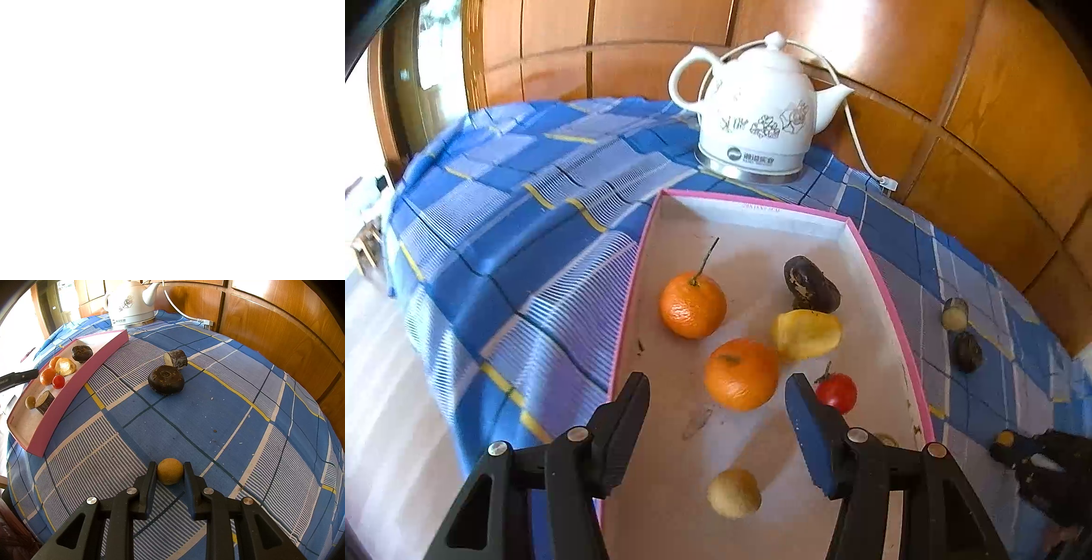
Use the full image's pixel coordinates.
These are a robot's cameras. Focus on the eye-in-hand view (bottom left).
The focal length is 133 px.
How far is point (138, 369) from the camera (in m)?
0.19
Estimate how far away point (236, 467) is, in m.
0.12
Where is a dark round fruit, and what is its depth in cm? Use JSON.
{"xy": [166, 379], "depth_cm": 15.2}
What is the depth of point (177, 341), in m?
0.24
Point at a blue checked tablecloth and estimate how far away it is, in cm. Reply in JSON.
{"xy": [248, 430], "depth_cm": 14.6}
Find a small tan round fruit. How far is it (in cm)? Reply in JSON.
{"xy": [170, 471], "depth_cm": 10.6}
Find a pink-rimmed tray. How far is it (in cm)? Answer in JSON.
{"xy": [64, 409], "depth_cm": 14.5}
